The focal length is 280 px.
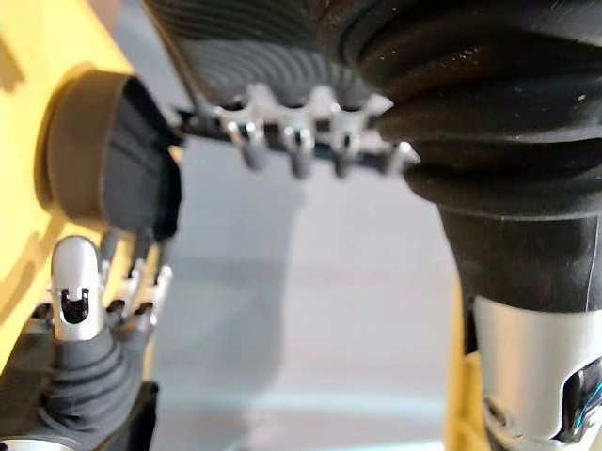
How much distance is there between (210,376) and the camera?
0.815 meters

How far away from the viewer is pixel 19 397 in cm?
16.9

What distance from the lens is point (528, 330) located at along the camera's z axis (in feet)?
0.223

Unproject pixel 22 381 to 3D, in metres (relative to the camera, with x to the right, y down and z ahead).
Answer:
(-0.177, 0.090, 0.173)

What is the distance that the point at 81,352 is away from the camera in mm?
168

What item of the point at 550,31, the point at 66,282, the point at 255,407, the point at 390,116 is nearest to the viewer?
the point at 550,31

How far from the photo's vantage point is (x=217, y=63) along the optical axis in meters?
0.080

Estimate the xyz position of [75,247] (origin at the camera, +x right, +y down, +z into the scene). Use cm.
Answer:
(-14.0, 0.8, 17.2)

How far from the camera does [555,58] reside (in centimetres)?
4.3

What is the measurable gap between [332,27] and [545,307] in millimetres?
74

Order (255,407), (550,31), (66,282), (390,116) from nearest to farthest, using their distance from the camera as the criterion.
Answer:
(550,31), (390,116), (66,282), (255,407)

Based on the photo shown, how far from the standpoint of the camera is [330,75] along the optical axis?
8.2cm

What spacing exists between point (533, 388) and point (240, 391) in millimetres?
909

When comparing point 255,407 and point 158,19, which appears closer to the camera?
point 158,19

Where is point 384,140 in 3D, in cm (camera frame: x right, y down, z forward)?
(2.1, -2.6, 7.9)

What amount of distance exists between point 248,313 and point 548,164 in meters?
0.858

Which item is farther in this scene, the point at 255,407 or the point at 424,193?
the point at 255,407

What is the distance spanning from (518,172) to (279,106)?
0.244 feet

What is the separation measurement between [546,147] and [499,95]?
13 millimetres

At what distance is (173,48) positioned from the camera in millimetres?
79

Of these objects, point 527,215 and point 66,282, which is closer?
point 527,215

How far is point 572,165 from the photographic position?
0.048 m

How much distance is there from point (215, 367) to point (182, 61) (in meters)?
0.885
